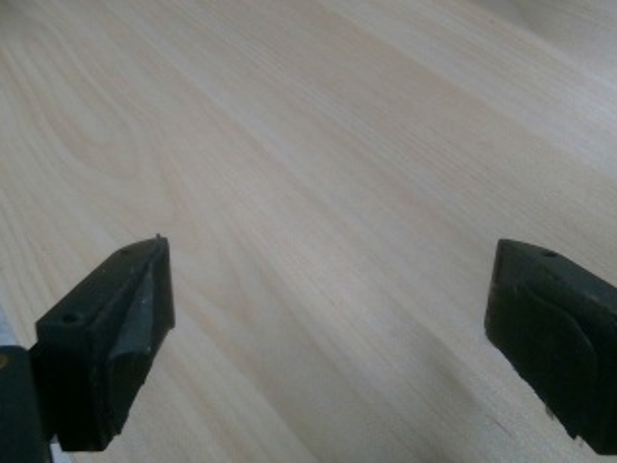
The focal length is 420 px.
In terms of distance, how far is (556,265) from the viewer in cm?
8.1

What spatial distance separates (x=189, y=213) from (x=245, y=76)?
0.075m

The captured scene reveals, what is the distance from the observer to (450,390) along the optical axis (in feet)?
0.400

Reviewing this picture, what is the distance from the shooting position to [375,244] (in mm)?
146

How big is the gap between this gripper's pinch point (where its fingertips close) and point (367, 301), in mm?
32

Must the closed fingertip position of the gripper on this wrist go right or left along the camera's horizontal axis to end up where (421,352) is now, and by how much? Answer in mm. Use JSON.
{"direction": "right", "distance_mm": 30}

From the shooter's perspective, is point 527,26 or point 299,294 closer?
point 299,294

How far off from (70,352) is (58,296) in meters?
0.094

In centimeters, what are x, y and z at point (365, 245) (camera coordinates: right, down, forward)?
(1.9, 0.5, 14.5)

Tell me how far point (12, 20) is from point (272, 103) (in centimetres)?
16.4

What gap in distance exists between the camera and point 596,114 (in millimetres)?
170

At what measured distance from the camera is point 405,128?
0.560 feet

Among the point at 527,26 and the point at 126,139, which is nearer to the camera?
the point at 126,139

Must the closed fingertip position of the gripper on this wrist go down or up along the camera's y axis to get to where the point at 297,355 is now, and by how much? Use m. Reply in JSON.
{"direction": "down", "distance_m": 0.032}

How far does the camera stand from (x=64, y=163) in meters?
0.170

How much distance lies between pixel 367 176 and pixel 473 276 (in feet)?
0.171

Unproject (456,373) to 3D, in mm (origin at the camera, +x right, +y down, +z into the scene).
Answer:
(43, 41, 124)

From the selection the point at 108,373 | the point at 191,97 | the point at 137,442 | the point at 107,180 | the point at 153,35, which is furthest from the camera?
the point at 153,35

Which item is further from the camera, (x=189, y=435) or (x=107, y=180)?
(x=107, y=180)

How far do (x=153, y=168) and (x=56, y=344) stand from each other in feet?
0.384

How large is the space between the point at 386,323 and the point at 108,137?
0.137m

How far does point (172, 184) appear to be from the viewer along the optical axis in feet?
0.532

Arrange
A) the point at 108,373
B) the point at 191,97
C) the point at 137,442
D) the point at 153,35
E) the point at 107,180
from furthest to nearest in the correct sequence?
1. the point at 153,35
2. the point at 191,97
3. the point at 107,180
4. the point at 137,442
5. the point at 108,373

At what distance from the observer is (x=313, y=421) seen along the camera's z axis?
11.9cm

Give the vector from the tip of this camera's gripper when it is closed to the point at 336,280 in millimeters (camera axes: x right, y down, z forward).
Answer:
(5, 10, 27)

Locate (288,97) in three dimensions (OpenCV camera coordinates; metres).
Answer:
(-0.009, -0.058, 0.182)

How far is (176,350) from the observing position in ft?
0.428
